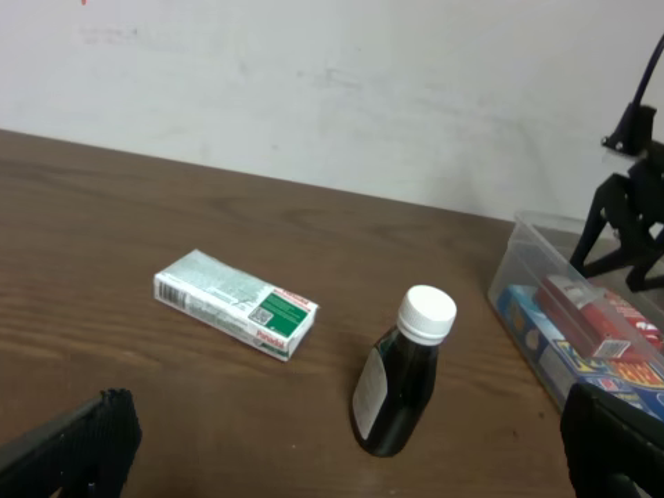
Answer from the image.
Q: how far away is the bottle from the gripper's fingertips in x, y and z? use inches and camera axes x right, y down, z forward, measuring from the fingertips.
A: (1.3, 1.7, 6.5)
